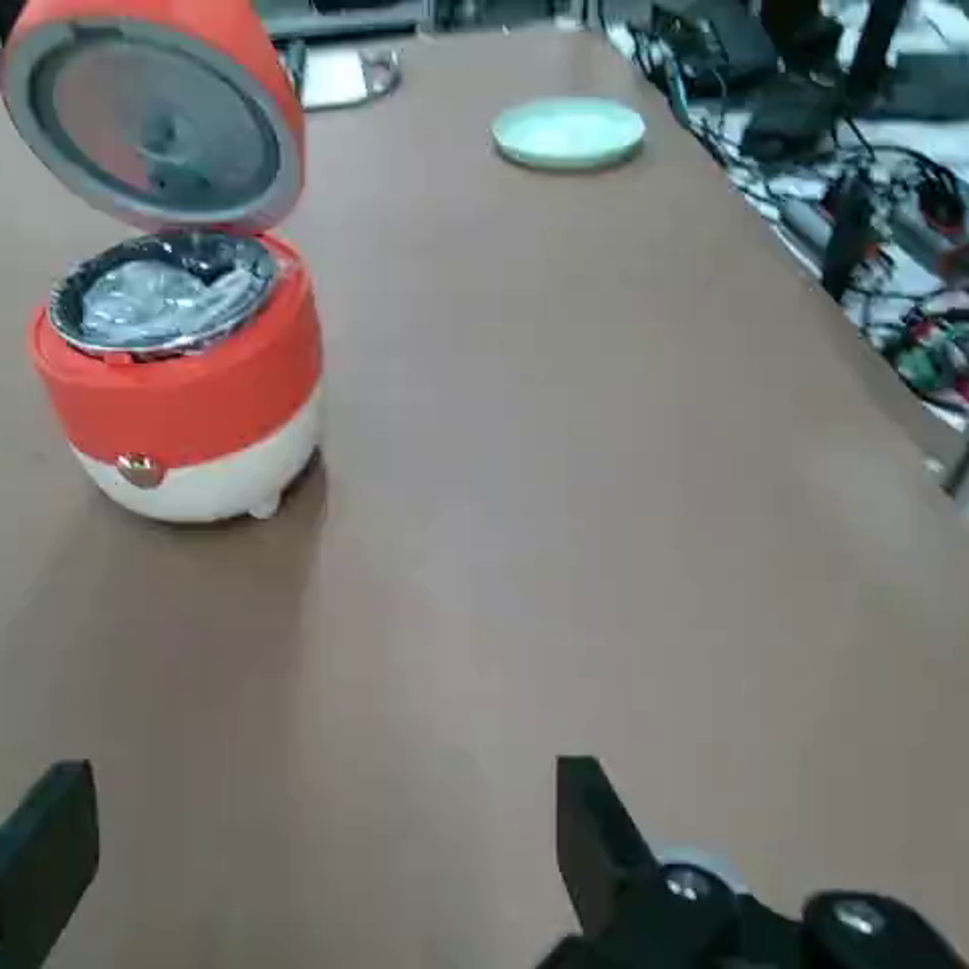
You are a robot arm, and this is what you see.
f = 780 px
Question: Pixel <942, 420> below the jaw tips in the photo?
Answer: No.

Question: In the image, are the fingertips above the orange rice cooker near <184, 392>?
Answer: No.

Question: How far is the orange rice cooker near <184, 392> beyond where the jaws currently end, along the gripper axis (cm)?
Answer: I'd say 29.2 cm.

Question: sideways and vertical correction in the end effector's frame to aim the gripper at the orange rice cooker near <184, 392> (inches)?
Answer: The gripper should go 3.9 in left and 2.9 in up.

